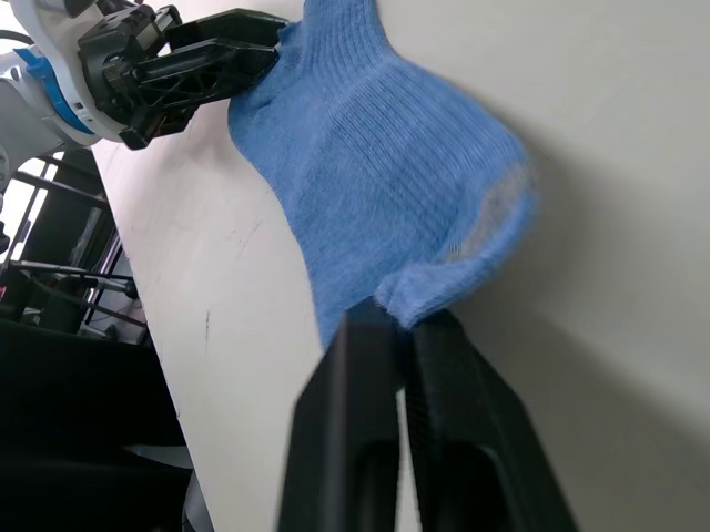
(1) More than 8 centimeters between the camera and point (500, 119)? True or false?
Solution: True.
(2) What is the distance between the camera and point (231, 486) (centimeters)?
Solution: 17.4 centimeters.
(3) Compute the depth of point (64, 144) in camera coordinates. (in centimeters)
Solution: 27.1 centimeters.
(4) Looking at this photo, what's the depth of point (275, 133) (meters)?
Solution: 0.197 meters.
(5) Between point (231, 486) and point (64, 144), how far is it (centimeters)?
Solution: 23.4 centimeters.
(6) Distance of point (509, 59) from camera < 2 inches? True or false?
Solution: False.
